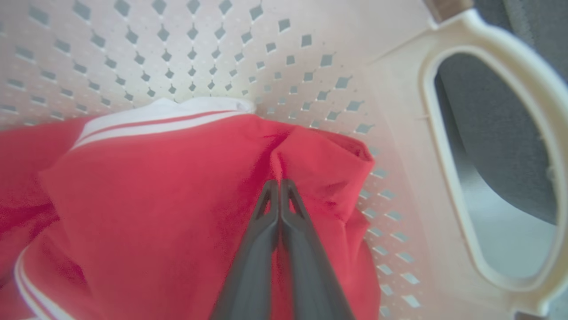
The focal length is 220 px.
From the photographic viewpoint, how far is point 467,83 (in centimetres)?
19.8

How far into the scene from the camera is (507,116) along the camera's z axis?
0.597ft

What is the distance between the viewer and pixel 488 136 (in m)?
0.201

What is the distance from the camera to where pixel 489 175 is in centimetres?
21.7

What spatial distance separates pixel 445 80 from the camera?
21.5cm

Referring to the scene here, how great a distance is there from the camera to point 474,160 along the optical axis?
22.4 centimetres

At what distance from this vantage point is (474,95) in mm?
196

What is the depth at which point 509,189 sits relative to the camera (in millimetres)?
209

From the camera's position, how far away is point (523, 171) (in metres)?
0.190
